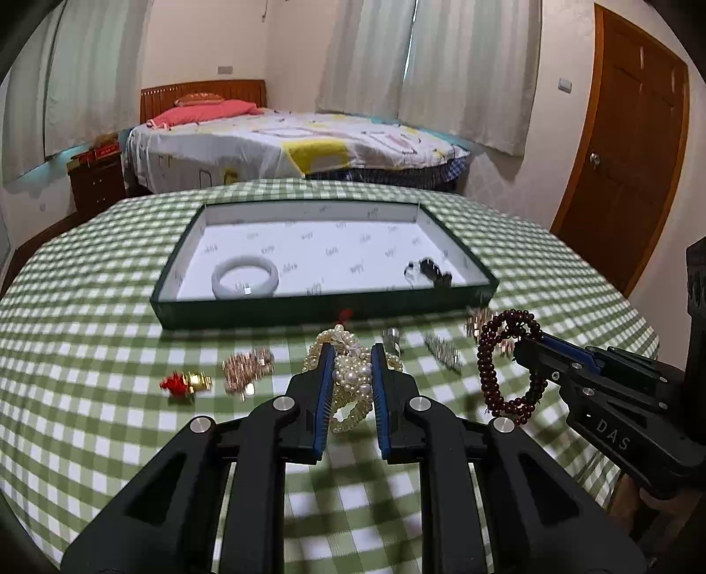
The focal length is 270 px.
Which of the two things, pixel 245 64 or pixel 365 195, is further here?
pixel 245 64

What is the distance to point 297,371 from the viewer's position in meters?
0.19

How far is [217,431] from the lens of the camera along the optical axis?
0.06 meters

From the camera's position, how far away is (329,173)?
685 millimetres

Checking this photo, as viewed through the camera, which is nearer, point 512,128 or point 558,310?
point 558,310

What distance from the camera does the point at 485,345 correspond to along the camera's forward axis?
0.16 m

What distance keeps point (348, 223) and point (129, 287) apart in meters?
0.30

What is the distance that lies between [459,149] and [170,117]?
2.04 meters

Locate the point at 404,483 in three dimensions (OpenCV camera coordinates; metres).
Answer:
(0.031, 0.119, 0.129)

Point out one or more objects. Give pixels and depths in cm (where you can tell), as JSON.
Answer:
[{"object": "silver brooch", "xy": [443, 350], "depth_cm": 21.9}, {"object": "white bangle", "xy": [245, 277]}, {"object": "green tray", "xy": [282, 309], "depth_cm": 20.8}, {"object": "cream pearl necklace", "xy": [350, 375]}]

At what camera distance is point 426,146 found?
1.25 metres

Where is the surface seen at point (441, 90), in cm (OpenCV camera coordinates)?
(56.2, -124.1, 134.2)

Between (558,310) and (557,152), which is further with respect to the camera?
(557,152)

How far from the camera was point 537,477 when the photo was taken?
0.04 meters

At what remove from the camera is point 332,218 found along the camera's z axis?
15.25 inches

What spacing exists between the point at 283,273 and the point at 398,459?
23.7cm

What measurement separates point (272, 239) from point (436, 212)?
1.019 feet

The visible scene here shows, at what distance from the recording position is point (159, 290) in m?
0.19
